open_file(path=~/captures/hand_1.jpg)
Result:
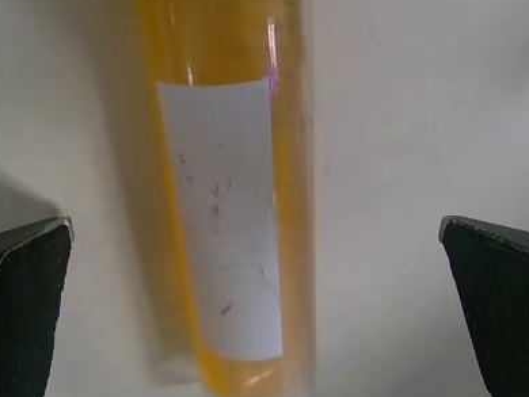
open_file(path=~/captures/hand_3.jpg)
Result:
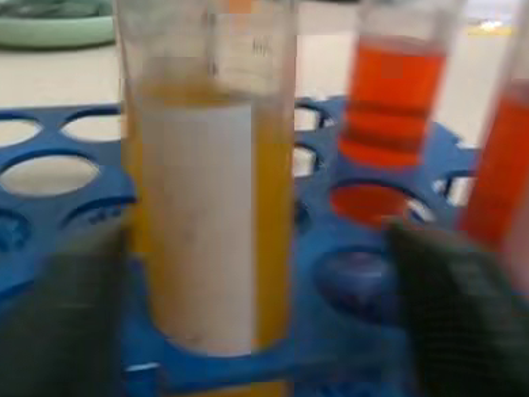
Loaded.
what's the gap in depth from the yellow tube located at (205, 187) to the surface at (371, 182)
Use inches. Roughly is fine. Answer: The gap is 3 inches.
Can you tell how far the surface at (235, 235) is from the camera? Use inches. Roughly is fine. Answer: The camera is 3 inches from the surface at (235, 235).
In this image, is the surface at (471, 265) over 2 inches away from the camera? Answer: Yes
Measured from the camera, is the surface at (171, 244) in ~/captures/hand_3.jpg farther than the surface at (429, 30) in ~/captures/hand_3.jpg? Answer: No
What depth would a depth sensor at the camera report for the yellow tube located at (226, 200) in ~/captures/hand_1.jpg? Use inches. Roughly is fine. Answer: Somewhere near 4 inches.
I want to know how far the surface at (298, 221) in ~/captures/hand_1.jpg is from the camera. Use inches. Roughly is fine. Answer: I'd say 4 inches.
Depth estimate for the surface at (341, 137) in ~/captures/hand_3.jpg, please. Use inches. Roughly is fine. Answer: The surface at (341, 137) in ~/captures/hand_3.jpg sits about 7 inches away.
